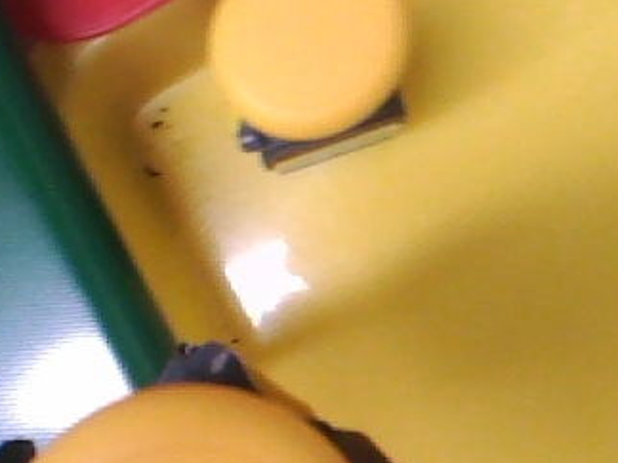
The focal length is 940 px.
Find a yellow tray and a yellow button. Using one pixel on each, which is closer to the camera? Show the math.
Yellow tray: at (535, 288), depth ≈ 24.6 cm
Yellow button: at (309, 25), depth ≈ 18.2 cm
Depths: 18.2 < 24.6
Answer: yellow button
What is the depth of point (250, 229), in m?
0.258
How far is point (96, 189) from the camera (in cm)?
20.7
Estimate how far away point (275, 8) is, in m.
0.183
